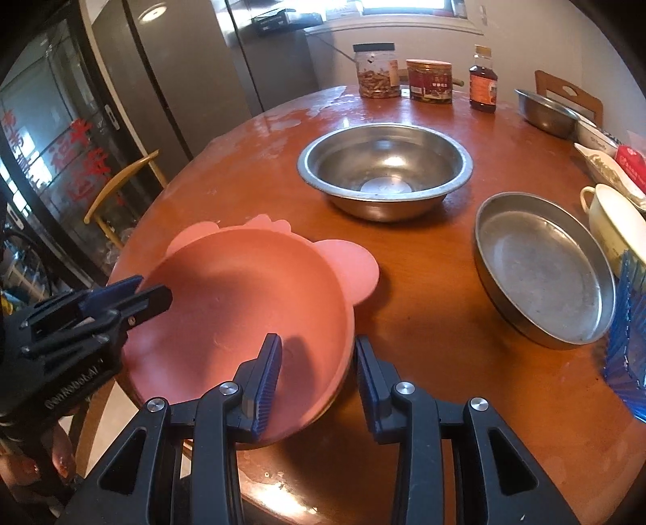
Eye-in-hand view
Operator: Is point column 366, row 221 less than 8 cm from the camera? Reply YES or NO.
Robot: NO
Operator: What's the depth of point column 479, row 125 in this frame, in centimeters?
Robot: 29.6 cm
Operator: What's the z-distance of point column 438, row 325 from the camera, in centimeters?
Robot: 13.3 cm
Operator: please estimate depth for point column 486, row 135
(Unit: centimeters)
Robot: 27.1 cm
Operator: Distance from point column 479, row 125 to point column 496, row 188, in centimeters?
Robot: 21.2 cm
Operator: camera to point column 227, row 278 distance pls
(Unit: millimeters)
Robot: 167 mm
